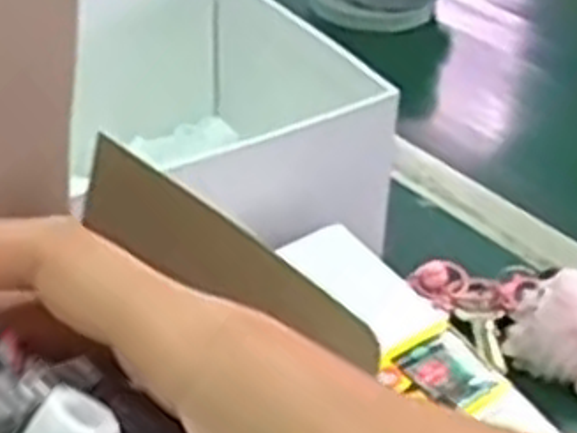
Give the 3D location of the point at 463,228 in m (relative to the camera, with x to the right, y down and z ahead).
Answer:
(0.105, 0.007, 0.668)

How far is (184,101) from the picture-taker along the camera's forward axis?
0.724m

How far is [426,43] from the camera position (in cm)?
90.2

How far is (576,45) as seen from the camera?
1.041m

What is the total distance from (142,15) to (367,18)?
24.2 centimetres

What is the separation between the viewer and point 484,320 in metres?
0.580

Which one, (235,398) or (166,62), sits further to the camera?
(166,62)

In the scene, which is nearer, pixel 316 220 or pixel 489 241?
pixel 316 220

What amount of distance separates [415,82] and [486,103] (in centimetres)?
25.1

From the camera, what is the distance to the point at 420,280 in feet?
1.992

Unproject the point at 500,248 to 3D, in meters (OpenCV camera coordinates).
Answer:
(0.123, 0.018, 0.647)

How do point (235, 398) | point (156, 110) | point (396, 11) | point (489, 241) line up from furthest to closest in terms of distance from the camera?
point (396, 11) → point (156, 110) → point (489, 241) → point (235, 398)

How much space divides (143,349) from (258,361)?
0.082 ft

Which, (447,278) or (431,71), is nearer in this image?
(447,278)

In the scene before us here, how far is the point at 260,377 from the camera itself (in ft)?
0.794

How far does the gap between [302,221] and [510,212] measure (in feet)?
0.483

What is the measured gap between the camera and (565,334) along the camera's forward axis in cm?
53.7

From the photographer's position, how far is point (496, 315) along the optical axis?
58.0 centimetres

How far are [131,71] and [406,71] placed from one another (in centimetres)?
25.6

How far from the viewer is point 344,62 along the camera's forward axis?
583 mm

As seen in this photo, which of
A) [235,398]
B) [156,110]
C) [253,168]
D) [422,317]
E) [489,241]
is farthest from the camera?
[156,110]

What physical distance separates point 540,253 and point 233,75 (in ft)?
0.702

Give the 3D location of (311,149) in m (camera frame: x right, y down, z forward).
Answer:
(0.012, -0.034, 0.575)
